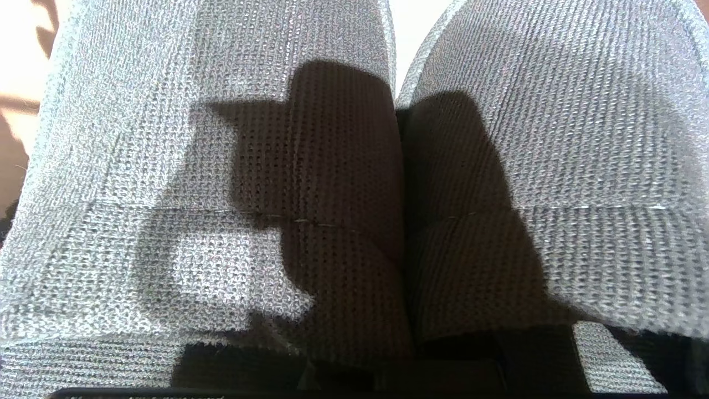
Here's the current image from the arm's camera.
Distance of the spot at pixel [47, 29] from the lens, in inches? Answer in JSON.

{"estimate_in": 15.4}

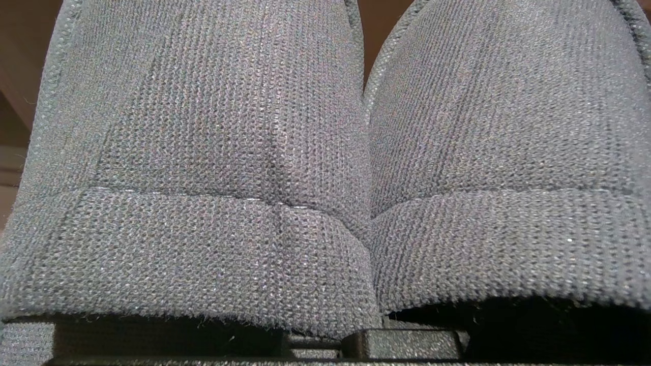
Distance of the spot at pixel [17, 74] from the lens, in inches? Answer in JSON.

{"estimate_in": 25.0}

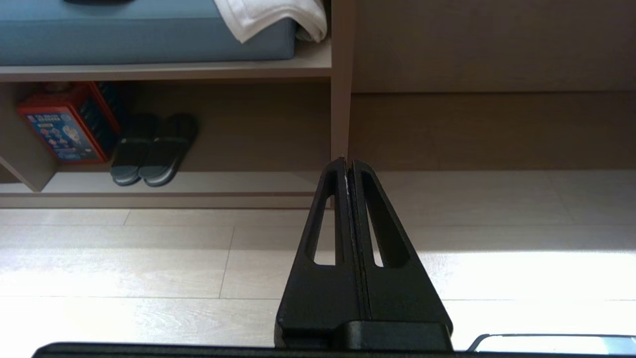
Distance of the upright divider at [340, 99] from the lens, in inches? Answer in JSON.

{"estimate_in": 24.7}

